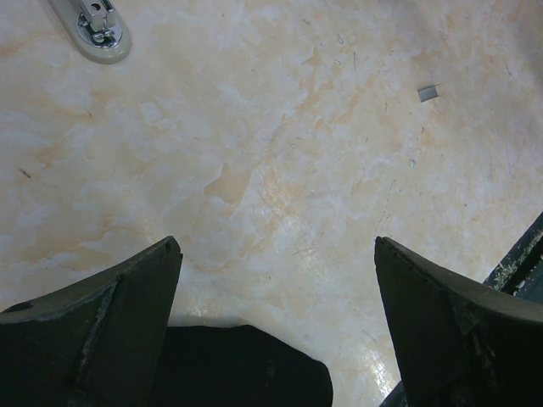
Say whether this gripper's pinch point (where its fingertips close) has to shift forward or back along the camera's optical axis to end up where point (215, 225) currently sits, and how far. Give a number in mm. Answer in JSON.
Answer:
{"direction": "forward", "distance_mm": 108}

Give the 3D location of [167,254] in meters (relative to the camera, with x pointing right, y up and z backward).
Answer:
(-0.044, -0.020, -0.133)

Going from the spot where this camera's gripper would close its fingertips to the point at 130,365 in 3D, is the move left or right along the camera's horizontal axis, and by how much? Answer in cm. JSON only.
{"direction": "left", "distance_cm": 4.5}

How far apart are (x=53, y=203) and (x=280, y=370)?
19.9 cm

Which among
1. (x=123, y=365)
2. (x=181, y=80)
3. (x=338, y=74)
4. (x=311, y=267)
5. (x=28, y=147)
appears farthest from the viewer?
(x=338, y=74)

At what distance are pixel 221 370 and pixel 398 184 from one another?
0.238 meters

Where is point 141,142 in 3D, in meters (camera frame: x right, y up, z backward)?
(-0.098, 0.045, -0.240)

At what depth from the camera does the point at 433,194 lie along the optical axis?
35.7 centimetres

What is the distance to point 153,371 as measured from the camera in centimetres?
11.8

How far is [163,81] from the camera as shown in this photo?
0.825ft

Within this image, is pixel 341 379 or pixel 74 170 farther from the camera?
pixel 341 379

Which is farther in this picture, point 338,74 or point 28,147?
point 338,74

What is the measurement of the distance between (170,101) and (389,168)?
0.217 metres

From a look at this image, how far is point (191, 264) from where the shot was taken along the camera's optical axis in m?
0.246

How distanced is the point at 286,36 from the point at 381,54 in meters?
0.111

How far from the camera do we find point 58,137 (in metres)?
0.219

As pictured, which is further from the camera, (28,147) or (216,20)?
(216,20)

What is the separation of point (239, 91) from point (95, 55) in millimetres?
107

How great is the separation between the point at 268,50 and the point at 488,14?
34.0cm

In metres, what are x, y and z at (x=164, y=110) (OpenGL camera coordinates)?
(-0.084, 0.071, -0.250)

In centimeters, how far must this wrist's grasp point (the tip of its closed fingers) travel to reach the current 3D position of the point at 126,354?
7.3

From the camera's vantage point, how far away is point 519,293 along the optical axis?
1.309ft

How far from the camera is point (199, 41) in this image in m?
0.267

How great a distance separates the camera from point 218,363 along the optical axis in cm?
23.1

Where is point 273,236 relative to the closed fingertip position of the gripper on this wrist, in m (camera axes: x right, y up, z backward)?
(-0.003, -0.008, -0.126)

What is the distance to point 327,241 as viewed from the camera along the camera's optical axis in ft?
0.972

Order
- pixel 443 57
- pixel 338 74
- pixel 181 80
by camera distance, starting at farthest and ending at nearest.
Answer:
pixel 443 57, pixel 338 74, pixel 181 80
